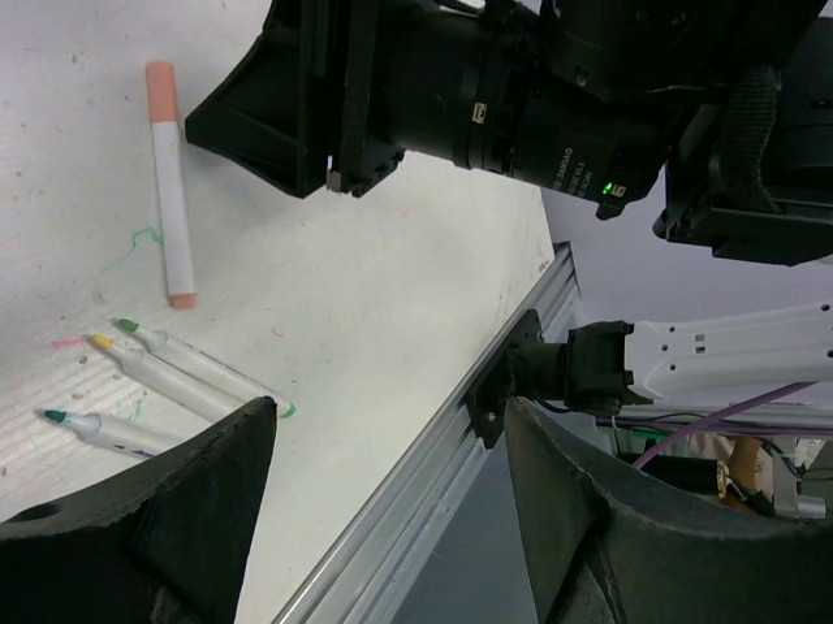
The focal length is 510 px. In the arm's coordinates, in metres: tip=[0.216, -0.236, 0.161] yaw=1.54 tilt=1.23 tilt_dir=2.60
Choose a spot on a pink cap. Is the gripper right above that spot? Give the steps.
Pink cap: pixel (160, 70)
Spot straight below the gripper: (134, 389)
Error right in the image ≈ -0.001 m
Error up in the image ≈ 0.159 m
Image right, in the arm's axes = (cos(yaw), sin(yaw)) = (cos(1.54), sin(1.54)) = (0.031, 1.000)
Image up, in the arm's axes = (-sin(yaw), cos(yaw)) = (-1.000, 0.031)
Move = error right * image right + error up * image up = -0.001 * (0.031, 1.000) + 0.159 * (-1.000, 0.031) = (-0.159, 0.004) m
Goal = tip + move = (0.216, -0.236) + (-0.159, 0.004) = (0.057, -0.232) m
Length of the move = sqrt((-0.159)^2 + 0.004^2) = 0.159 m
Lined up (within 0.02 m)? 0.159 >= 0.02, so no
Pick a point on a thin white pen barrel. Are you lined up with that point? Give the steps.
Thin white pen barrel: pixel (165, 130)
Spot straight below the gripper: (134, 389)
Error right in the image ≈ 0.005 m
Error up in the image ≈ 0.130 m
Image right, in the arm's axes = (cos(yaw), sin(yaw)) = (cos(1.54), sin(1.54)) = (0.031, 1.000)
Image up, in the arm's axes = (-sin(yaw), cos(yaw)) = (-1.000, 0.031)
Move = error right * image right + error up * image up = 0.005 * (0.031, 1.000) + 0.130 * (-1.000, 0.031) = (-0.130, 0.009) m
Goal = tip + move = (0.216, -0.236) + (-0.130, 0.009) = (0.086, -0.227) m
Length of the move = sqrt((-0.130)^2 + 0.009^2) = 0.130 m
Lined up (within 0.02 m)? 0.130 >= 0.02, so no
